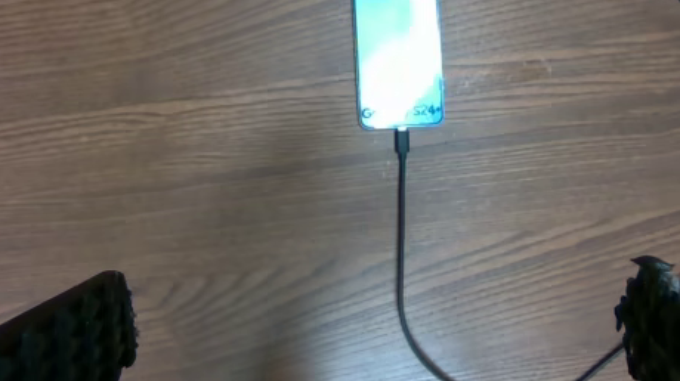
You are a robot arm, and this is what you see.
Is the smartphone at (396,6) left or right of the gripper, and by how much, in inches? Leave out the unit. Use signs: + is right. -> +1.2
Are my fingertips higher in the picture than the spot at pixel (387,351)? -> yes
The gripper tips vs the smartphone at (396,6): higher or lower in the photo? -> lower
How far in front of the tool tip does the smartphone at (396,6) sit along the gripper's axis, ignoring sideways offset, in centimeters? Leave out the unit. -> 35.9
